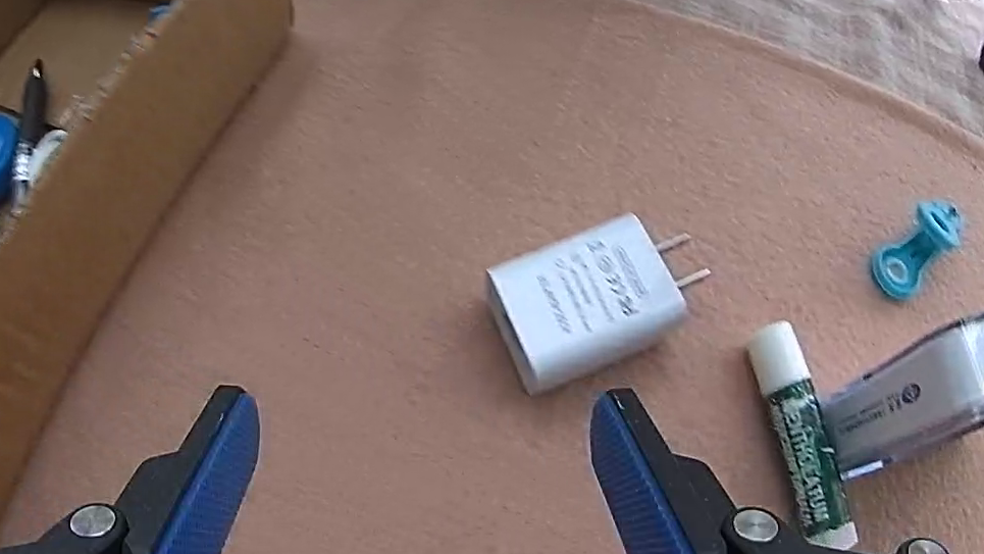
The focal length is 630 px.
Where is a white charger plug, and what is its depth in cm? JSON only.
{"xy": [588, 302], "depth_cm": 16.3}
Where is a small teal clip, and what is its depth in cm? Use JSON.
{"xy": [920, 251], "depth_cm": 17.8}
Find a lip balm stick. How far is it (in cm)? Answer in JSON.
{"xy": [803, 435], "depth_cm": 14.5}
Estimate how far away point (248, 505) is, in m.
0.16
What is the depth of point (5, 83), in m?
0.25
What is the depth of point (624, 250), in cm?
16.9
